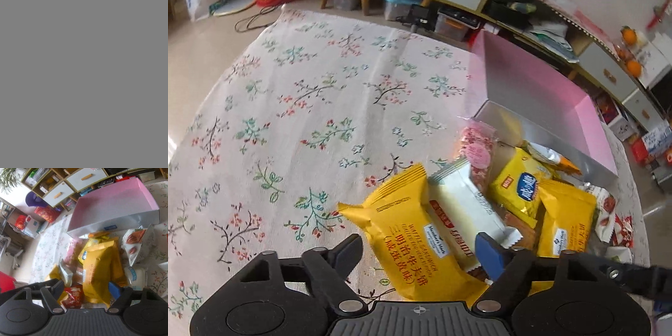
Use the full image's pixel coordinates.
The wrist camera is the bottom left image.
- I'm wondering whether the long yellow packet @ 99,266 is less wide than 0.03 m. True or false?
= false
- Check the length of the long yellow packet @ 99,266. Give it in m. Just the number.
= 0.116
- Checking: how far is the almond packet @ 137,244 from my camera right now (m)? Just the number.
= 0.137
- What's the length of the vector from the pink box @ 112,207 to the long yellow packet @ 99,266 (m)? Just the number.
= 0.231
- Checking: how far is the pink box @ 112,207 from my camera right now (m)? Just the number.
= 0.276
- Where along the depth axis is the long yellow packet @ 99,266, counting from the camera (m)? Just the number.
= 0.154
